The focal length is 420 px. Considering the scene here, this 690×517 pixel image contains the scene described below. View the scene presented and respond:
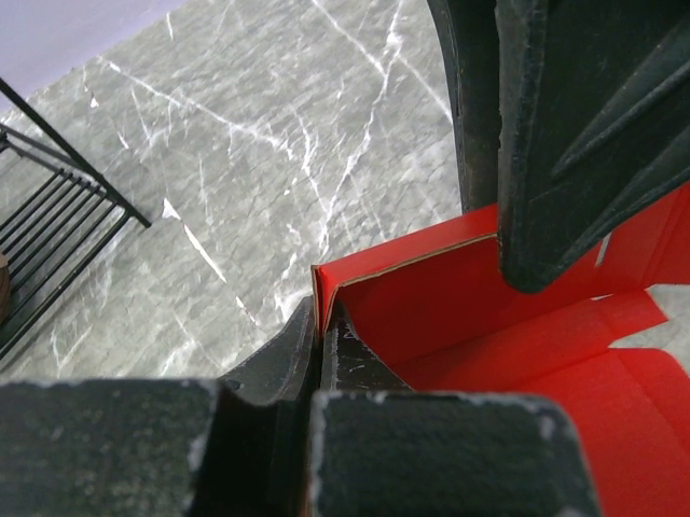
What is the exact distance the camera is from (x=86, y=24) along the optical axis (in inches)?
17.84

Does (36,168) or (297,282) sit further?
(36,168)

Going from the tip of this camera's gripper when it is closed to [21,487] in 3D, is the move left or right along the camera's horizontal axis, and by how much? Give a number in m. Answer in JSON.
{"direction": "left", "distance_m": 0.017}

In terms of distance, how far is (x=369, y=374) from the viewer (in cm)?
8.4

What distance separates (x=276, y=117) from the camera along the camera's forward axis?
0.335 meters

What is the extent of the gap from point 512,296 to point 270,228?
0.521 ft

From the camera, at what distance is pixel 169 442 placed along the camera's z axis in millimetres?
31

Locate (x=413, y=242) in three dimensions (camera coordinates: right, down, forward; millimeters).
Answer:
(21, -6, 128)

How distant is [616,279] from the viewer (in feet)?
0.639

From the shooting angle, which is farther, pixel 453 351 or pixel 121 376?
pixel 121 376

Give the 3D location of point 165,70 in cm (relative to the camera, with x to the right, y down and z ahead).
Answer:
(-17.6, -18.8, 41.2)

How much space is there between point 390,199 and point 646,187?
170 mm

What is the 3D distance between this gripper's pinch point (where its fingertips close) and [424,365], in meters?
0.068

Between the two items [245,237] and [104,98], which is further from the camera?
[104,98]

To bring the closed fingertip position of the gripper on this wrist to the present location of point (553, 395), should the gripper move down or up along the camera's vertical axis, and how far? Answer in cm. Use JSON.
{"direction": "down", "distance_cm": 4.2}

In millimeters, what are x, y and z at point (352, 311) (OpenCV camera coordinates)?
(3, 18, 147)

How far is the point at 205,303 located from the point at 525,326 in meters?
0.180

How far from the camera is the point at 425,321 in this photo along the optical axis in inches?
6.71

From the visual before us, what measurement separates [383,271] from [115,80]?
432 millimetres

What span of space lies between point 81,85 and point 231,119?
0.211m

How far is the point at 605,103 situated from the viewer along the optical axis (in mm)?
94

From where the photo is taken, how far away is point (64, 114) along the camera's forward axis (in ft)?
1.353

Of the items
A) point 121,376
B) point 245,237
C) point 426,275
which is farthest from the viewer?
point 245,237

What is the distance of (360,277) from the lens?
121 mm

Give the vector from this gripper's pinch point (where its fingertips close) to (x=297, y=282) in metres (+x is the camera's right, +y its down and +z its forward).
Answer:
(-0.022, -0.005, 0.101)

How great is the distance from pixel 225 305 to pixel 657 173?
8.51 inches

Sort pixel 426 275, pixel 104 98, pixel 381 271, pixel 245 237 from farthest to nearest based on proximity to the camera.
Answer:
pixel 104 98 → pixel 245 237 → pixel 426 275 → pixel 381 271
